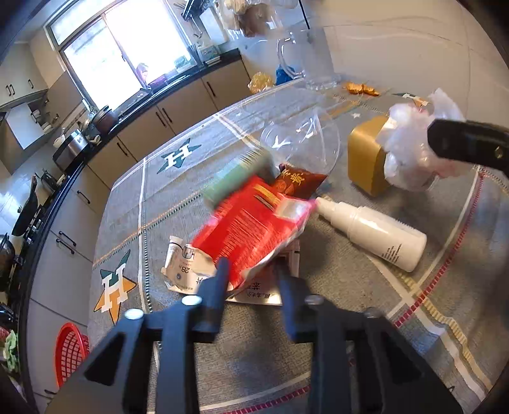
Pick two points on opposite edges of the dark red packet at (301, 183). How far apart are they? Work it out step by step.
Real span ≈ 4.0 cm
Edges: (276, 177), (318, 188)
Span in the image = √((318 - 276)² + (188 - 177)²) = 43 px
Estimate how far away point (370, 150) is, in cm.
12.5
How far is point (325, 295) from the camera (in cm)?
12.6
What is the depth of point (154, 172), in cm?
36.1
